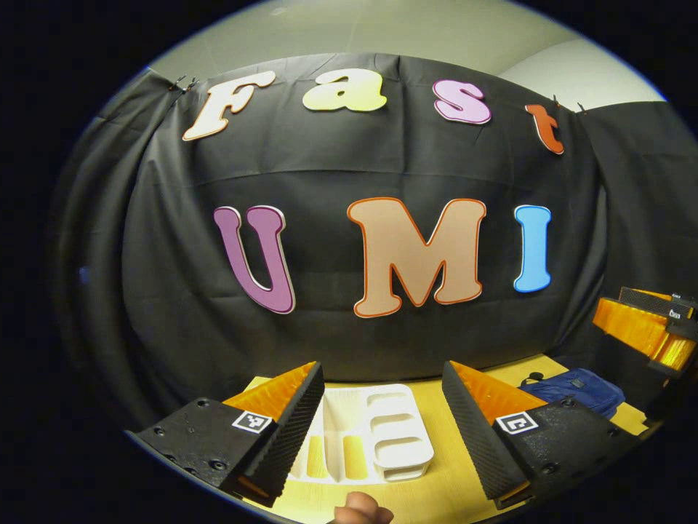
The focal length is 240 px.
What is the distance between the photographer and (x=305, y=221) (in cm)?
48.9

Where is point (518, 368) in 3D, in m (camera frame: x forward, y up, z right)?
(0.549, -0.413, 0.555)

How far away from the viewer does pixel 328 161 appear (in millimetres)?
467

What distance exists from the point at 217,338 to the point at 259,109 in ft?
2.33

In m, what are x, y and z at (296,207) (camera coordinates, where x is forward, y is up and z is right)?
(0.486, 0.133, -0.117)

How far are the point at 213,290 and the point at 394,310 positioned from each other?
18.51 inches

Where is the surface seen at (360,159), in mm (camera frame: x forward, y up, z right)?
(456, 251, 17)

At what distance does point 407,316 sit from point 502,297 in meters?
0.27

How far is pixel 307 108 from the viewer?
1.508ft

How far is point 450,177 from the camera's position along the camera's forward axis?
0.45m

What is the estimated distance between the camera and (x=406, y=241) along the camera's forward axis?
0.48 m

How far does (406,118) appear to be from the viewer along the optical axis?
0.43 meters

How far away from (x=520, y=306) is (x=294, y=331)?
62.0 centimetres

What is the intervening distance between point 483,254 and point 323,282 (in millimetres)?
389

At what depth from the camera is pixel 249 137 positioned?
479 millimetres

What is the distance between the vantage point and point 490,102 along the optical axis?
1.351 feet

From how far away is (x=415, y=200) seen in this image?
0.46 metres

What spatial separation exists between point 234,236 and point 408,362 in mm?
567
